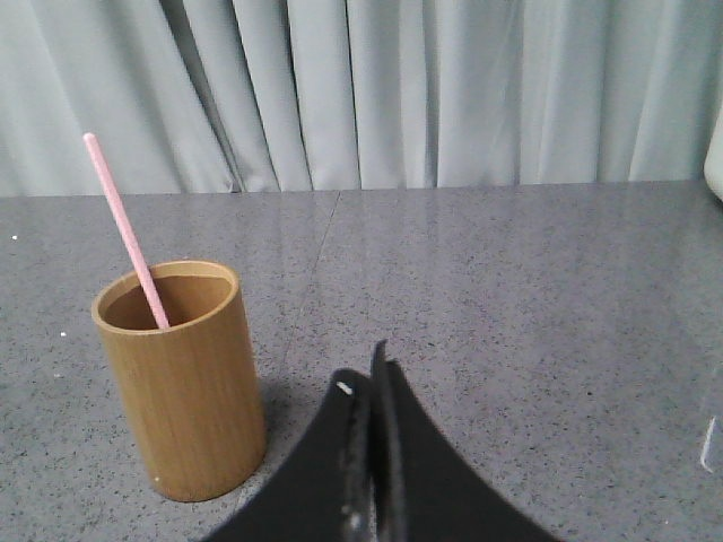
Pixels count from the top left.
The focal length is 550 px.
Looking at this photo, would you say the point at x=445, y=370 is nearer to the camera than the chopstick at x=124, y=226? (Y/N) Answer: N
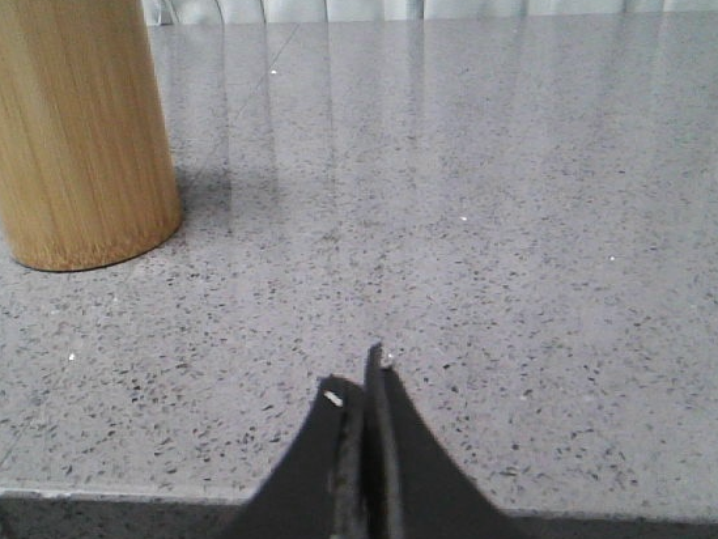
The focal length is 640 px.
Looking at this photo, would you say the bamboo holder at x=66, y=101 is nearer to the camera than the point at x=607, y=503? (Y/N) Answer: N
